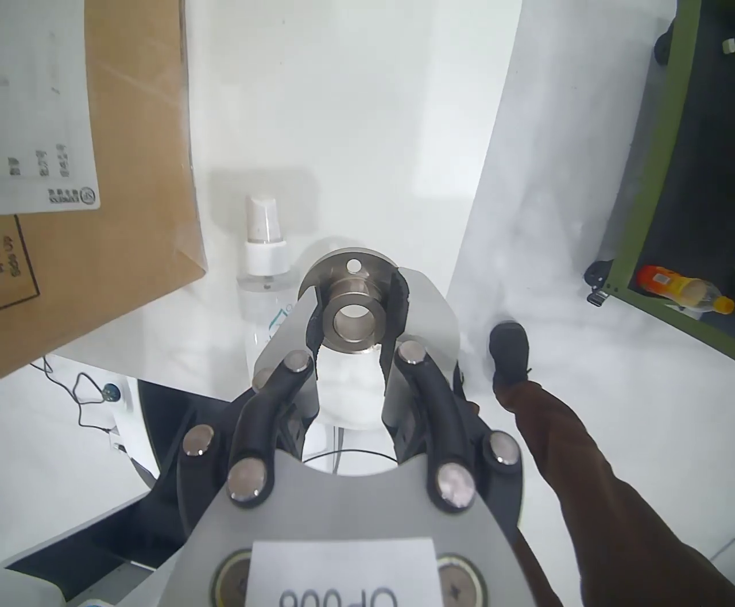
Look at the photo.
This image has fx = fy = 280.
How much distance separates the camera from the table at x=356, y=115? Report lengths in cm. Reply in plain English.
From the viewpoint of this photo, the table at x=356, y=115 is 15.4 centimetres away.
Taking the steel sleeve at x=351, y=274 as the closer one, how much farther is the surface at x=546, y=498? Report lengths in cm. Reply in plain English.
The surface at x=546, y=498 sits deeper in the scene than the steel sleeve at x=351, y=274, by 90.9 centimetres.
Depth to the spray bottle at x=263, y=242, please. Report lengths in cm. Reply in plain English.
Looking through the camera, the spray bottle at x=263, y=242 is about 17.6 centimetres away.
